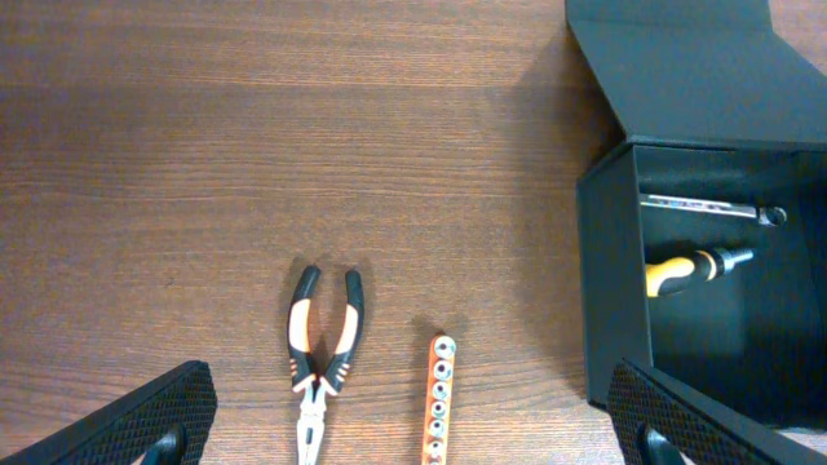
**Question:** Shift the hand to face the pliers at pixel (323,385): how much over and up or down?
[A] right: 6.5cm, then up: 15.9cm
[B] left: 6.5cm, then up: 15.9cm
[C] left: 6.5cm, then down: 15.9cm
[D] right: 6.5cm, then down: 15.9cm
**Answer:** C

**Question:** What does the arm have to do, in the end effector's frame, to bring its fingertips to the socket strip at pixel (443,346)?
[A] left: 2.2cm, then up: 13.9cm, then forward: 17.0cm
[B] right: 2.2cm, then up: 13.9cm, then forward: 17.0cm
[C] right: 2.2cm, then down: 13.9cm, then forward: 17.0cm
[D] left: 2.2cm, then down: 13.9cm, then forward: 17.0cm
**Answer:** C

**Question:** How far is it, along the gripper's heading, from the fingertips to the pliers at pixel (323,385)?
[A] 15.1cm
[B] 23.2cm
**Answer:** A

